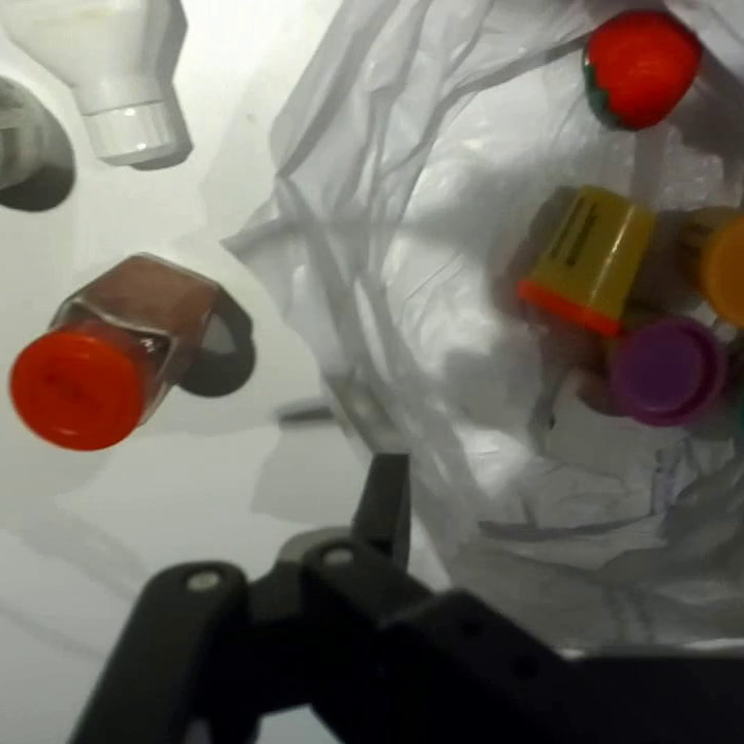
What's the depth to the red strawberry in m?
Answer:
0.301 m
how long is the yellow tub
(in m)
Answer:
0.059 m
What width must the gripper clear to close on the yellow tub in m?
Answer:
0.042 m
